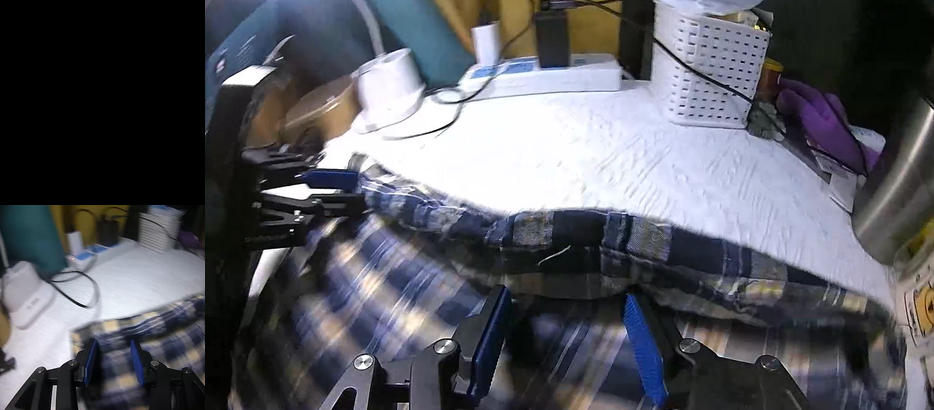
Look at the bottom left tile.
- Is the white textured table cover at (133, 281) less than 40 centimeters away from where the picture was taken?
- Yes.
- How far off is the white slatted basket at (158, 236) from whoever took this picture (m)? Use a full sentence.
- In camera coordinates, the white slatted basket at (158, 236) has a depth of 0.231 meters.
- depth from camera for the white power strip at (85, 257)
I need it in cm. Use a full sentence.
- The range from the camera to the white power strip at (85, 257) is 22.9 centimeters.
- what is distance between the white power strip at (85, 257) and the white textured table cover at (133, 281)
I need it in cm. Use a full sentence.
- The straight-line distance between the white power strip at (85, 257) and the white textured table cover at (133, 281) is 11.6 centimeters.
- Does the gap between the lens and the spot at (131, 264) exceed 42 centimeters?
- No.
